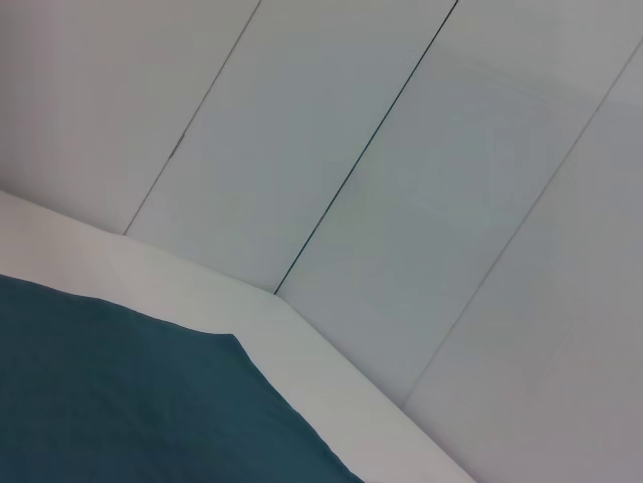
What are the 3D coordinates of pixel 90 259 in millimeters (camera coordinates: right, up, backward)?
(-293, -17, -805)

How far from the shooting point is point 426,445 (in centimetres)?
93.0

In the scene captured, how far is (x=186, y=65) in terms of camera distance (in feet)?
3.078

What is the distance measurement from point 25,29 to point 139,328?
0.423 meters

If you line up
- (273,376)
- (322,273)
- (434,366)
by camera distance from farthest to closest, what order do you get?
(322,273), (434,366), (273,376)

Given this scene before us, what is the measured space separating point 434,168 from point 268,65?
0.352 metres

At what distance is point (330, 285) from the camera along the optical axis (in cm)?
120.4

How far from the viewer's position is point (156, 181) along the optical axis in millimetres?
995

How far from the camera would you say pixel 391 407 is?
100.9cm

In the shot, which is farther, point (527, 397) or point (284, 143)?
point (284, 143)

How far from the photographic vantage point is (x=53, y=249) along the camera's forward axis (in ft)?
2.500

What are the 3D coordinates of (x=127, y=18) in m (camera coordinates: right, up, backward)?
(-0.260, 0.315, -0.856)

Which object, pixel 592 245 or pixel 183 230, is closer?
pixel 592 245

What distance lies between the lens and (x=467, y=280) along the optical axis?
1.029 metres

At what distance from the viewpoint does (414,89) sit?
1.204 m

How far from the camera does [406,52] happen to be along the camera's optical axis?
3.888ft

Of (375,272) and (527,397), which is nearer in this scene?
(527,397)

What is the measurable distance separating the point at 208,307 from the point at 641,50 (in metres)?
0.774

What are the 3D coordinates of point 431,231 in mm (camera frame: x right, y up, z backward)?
(209, 25, -1097)

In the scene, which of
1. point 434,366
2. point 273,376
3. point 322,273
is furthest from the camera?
point 322,273

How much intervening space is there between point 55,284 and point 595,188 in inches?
30.21

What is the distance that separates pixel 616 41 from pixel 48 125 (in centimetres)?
86.9

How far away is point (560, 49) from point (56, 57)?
0.787 m
